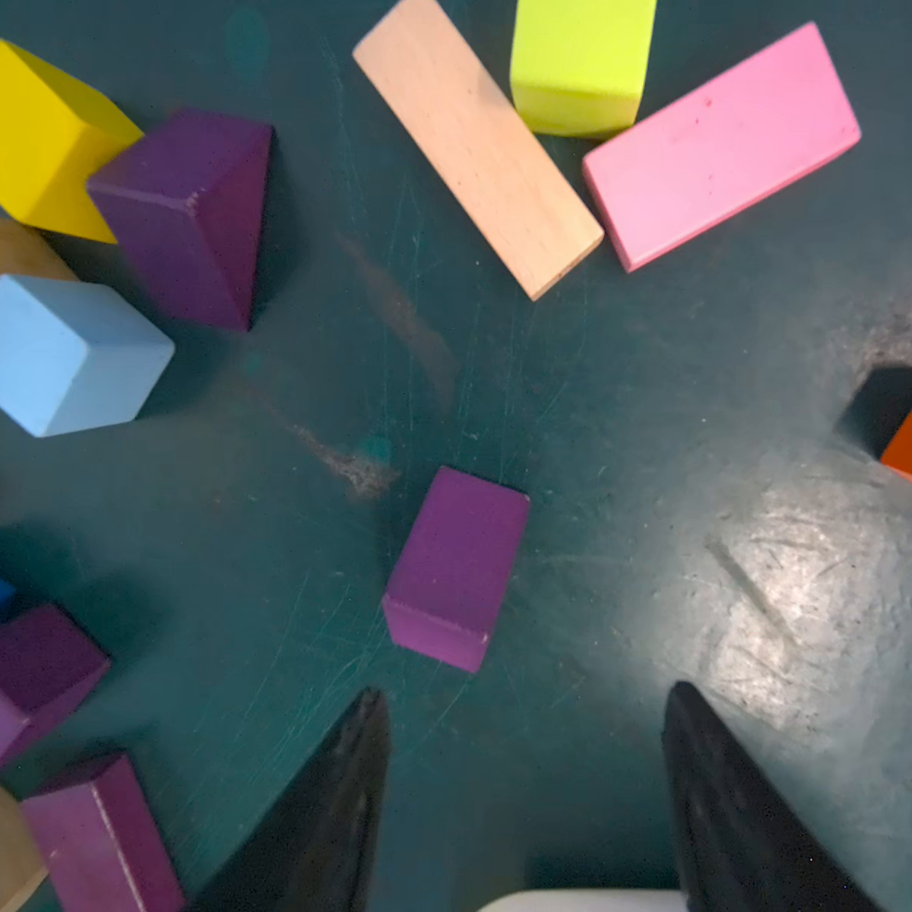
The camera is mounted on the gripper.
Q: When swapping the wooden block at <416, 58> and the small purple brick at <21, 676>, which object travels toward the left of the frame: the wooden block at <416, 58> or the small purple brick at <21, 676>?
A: the wooden block
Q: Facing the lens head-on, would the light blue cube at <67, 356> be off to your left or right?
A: right
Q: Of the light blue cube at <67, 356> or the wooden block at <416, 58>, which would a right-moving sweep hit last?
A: the wooden block
